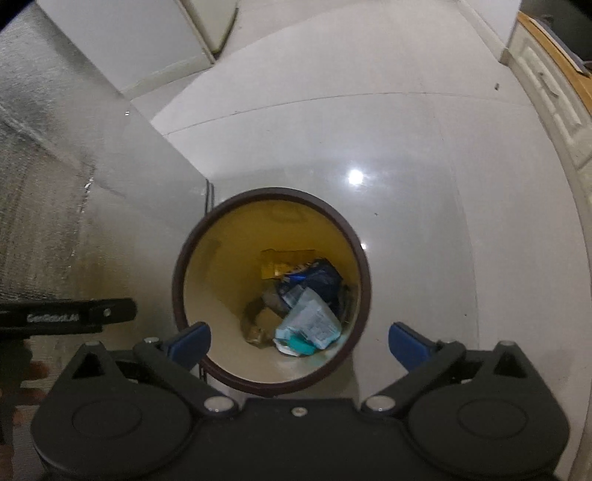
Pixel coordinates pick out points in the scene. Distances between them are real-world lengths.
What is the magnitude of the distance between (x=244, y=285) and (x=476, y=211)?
53.3cm

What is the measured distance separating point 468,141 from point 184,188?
2.300 ft

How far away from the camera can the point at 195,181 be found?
0.585 meters

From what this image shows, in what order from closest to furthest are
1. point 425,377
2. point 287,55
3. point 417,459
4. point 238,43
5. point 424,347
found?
point 417,459, point 425,377, point 424,347, point 287,55, point 238,43

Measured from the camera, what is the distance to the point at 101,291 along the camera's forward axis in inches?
11.95

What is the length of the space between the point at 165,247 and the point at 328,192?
1.210ft

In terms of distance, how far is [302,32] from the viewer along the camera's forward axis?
2.578 ft

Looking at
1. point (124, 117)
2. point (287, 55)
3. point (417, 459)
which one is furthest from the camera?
point (287, 55)

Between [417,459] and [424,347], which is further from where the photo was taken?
[424,347]

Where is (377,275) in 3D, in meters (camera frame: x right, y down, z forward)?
(0.154, 0.038, 0.554)

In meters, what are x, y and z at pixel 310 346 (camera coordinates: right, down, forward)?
(0.014, 0.153, 0.453)

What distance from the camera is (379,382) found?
0.504 metres

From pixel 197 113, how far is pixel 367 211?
0.635 m

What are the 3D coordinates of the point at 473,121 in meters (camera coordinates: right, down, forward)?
(0.471, -0.372, 0.586)

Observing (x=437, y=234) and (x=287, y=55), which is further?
(x=287, y=55)

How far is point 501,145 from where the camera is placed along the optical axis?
55.6cm

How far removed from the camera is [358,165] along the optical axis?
61.7cm

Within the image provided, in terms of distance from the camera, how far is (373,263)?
22.10 inches

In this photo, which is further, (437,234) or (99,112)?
(437,234)

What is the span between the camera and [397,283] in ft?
1.780

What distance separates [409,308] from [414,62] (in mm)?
751

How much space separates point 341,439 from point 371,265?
0.533 metres

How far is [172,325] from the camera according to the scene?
0.480 meters
